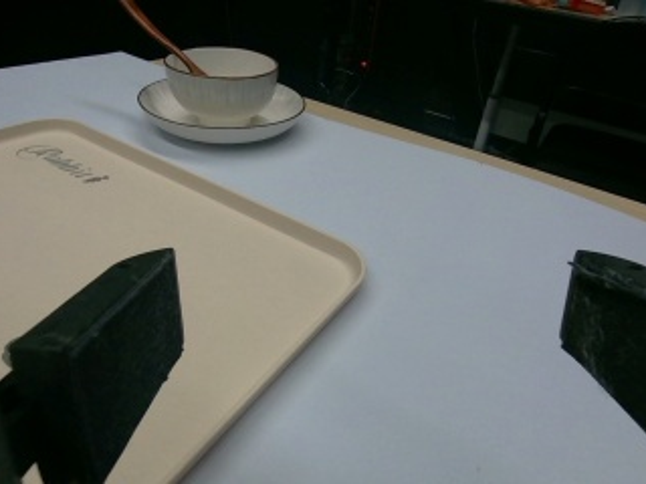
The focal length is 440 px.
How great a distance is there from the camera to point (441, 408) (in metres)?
0.23

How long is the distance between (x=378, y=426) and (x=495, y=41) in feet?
5.95

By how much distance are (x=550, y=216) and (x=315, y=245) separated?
22.8 cm

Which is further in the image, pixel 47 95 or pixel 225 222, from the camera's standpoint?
pixel 47 95

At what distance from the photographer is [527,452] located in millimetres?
209

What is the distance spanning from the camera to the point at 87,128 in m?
0.44

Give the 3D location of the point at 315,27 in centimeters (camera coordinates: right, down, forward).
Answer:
(-2.6, -83.0, 168.9)

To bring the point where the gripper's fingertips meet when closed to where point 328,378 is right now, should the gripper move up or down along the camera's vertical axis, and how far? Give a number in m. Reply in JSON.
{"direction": "down", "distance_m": 0.067}

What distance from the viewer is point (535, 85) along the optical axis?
1520 mm

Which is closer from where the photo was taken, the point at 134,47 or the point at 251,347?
the point at 251,347

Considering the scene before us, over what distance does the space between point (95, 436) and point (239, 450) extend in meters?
0.15

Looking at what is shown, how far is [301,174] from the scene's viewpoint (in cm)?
42.1

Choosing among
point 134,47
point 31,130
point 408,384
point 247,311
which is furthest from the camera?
point 134,47

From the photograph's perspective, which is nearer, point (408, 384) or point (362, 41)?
point (408, 384)

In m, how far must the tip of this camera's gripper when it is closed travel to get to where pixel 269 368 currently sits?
0.14

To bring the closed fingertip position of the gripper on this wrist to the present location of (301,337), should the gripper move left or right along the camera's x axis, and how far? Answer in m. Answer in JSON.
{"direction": "left", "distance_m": 0.023}

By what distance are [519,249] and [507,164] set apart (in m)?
0.23

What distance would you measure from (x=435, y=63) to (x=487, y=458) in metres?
1.91

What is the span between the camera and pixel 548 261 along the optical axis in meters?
0.34

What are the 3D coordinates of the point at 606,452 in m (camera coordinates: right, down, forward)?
(0.140, 0.105, 0.212)

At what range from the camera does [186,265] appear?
297 millimetres

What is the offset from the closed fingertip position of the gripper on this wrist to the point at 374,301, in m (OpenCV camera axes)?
(0.022, 0.033, 0.174)

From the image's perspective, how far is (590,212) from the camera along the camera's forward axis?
1.348 ft

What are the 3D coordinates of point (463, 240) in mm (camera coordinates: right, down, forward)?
(114, -1, 354)

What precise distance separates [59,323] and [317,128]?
478 mm

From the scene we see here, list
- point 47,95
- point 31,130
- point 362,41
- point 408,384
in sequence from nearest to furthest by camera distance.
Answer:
point 408,384 → point 31,130 → point 47,95 → point 362,41

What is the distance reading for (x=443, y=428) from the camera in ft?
0.71
